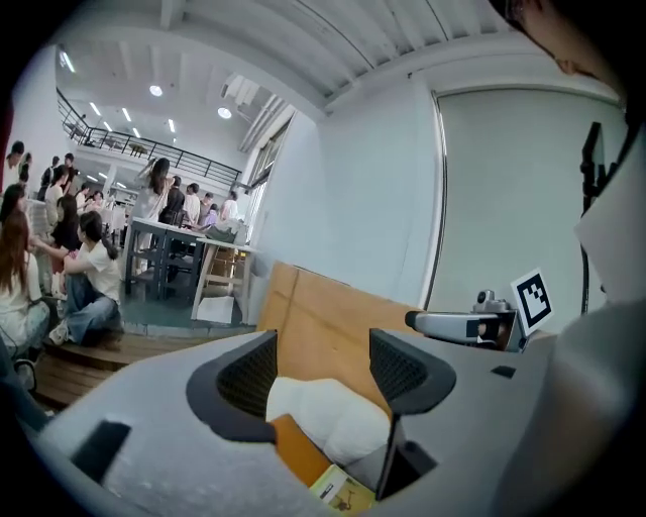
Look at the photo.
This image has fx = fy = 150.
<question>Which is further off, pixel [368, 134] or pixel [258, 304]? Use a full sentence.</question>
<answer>Of pixel [368, 134] and pixel [258, 304], the more distant from the viewpoint is pixel [258, 304].</answer>
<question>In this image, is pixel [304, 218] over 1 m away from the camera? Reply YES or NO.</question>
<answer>YES</answer>
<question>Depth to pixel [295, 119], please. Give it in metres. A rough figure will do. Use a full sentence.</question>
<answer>Along the camera's viewing axis, pixel [295, 119] is 2.1 m out.</answer>
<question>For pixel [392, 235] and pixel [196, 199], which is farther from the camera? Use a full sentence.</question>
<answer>Between pixel [196, 199] and pixel [392, 235], the one that lies farther from the camera is pixel [196, 199].</answer>
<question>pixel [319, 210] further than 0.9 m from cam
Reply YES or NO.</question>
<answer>YES</answer>
